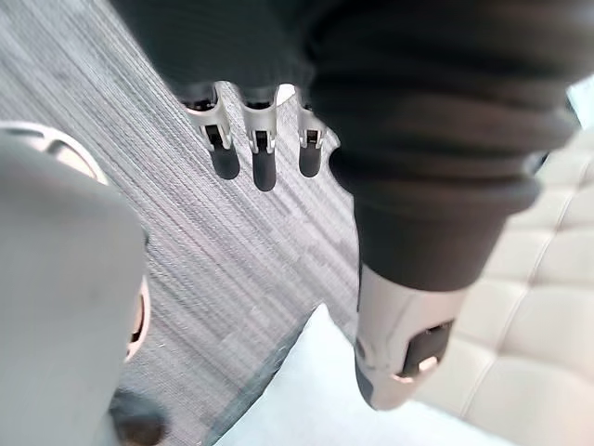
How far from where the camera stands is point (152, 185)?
0.531 metres

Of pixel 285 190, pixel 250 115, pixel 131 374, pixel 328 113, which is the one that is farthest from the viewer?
pixel 285 190

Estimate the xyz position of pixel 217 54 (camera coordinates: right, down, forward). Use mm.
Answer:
(-22, -44, 71)

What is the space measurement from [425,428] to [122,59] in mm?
810

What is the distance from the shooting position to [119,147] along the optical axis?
51.4 centimetres

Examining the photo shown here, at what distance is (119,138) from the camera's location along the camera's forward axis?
0.515 meters

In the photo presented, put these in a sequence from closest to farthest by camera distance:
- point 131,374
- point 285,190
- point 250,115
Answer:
point 250,115, point 131,374, point 285,190

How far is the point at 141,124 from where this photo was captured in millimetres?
532

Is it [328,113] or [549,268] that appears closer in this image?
[328,113]

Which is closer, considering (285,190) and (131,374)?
(131,374)

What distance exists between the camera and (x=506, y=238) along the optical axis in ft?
2.562

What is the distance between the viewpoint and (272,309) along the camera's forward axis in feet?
1.936

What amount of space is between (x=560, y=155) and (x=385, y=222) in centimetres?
117.3

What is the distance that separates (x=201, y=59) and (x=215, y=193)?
52.3cm

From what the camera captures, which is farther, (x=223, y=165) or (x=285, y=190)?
(x=285, y=190)

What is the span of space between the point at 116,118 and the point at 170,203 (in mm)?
176

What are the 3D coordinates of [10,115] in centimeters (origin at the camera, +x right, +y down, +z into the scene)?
(-48.2, -18.7, 45.5)

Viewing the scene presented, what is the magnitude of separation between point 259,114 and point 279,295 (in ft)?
1.642

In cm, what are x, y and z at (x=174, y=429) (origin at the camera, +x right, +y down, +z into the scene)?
(-23.2, 35.7, 50.2)

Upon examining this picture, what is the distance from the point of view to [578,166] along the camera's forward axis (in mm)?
790

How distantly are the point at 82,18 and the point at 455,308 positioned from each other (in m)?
0.737

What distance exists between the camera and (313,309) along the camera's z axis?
622 millimetres

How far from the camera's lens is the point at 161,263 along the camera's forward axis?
52.4cm
